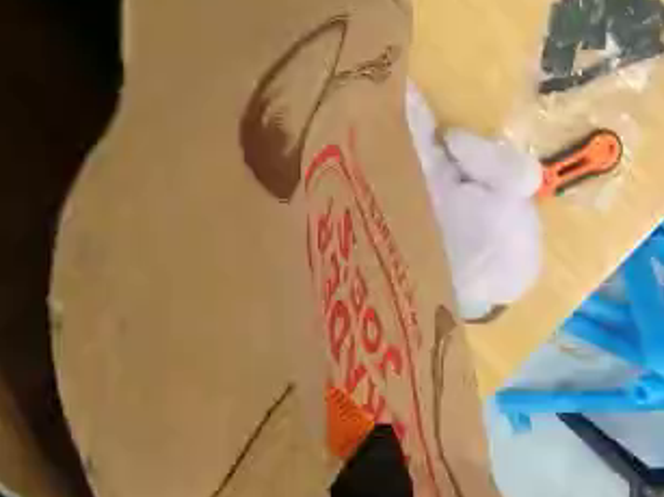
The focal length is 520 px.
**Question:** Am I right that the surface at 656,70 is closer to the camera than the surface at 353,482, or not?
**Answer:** No

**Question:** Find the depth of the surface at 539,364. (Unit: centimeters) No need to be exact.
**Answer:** 140

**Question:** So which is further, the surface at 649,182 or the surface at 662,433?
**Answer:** surface at 662,433

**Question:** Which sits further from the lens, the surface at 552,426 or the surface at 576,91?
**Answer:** surface at 552,426

